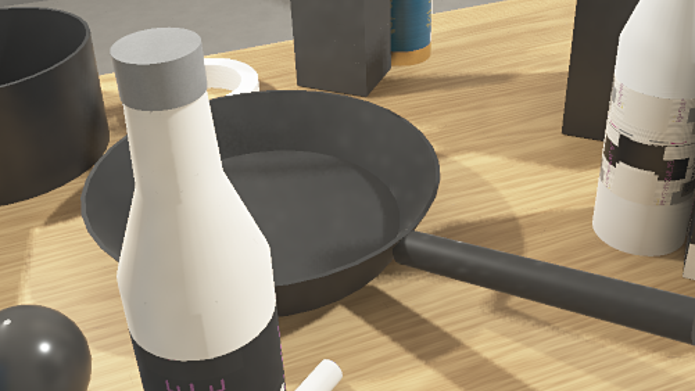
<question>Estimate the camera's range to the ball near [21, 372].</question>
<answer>Maybe 15.2 inches.</answer>
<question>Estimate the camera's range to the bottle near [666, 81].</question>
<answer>Maybe 17.8 inches.</answer>
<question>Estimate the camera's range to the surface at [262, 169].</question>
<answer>Maybe 24.4 inches.</answer>
